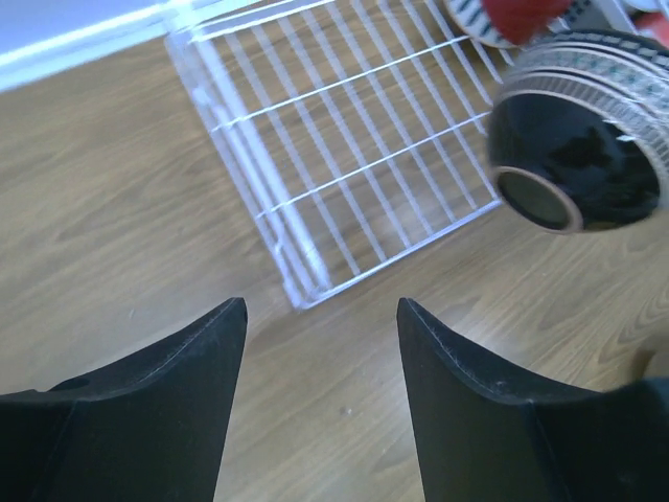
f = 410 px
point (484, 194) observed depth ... 17.4 inches
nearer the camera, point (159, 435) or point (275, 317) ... point (159, 435)
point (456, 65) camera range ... 18.6 inches
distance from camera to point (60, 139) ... 14.2 inches
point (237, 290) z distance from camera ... 14.3 inches
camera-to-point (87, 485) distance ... 2.4 inches
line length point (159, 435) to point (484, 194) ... 16.7 inches
